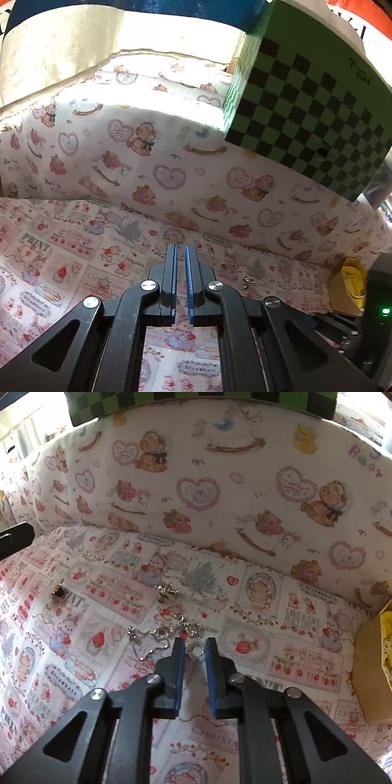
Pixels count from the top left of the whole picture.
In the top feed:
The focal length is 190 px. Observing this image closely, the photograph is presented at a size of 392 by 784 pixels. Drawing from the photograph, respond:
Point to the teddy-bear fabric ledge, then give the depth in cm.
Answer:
[149, 145], 17.5 cm

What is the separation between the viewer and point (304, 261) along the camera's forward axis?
0.262m

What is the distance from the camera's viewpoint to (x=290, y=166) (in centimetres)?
14.8

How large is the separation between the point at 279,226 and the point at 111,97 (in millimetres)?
253

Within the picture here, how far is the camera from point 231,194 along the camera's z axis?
200 millimetres

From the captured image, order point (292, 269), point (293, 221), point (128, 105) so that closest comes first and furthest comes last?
point (128, 105)
point (293, 221)
point (292, 269)

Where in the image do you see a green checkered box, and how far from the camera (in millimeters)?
(315, 108), 110 millimeters

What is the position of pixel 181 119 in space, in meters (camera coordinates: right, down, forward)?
(-0.012, -0.071, 0.160)

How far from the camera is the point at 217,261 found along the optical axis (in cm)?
21.7

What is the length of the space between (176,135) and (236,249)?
0.549ft

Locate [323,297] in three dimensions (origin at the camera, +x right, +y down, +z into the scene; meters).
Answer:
(0.213, 0.159, 0.215)

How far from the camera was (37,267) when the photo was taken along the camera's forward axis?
13.5cm

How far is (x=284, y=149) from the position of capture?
0.456 ft

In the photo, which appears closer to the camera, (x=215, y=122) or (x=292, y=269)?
(x=215, y=122)

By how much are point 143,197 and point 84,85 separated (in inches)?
7.18

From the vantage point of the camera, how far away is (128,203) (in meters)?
0.227

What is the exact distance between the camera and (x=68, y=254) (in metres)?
0.162

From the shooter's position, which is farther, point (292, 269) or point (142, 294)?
point (292, 269)

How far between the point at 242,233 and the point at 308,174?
12.1cm
